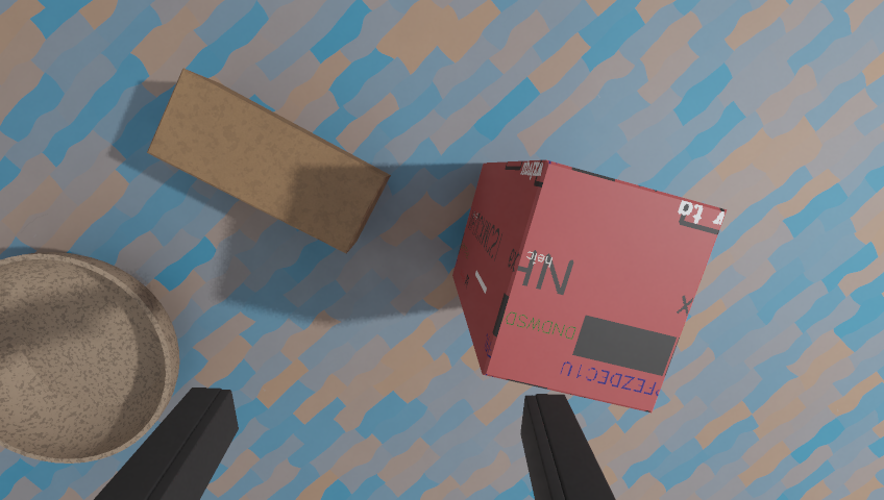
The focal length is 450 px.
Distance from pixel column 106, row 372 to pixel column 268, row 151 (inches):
6.0 inches
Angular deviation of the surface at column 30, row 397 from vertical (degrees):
42°
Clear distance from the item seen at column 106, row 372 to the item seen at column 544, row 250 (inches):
5.4 inches
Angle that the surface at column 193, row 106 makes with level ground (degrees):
0°
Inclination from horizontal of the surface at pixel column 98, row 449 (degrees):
82°
